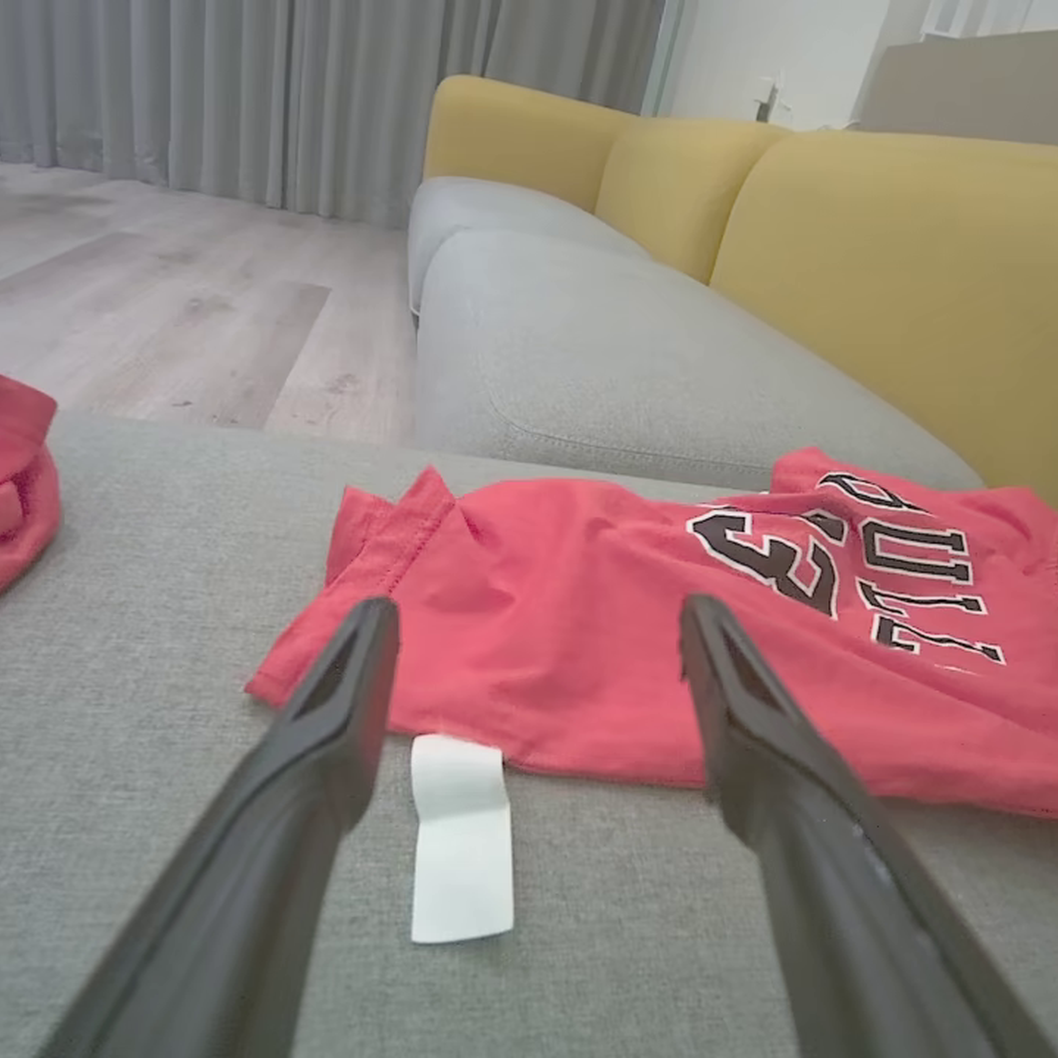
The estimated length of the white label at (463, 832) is 55 mm.
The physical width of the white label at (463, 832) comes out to 25 mm.
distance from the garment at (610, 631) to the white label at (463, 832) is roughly 91 mm
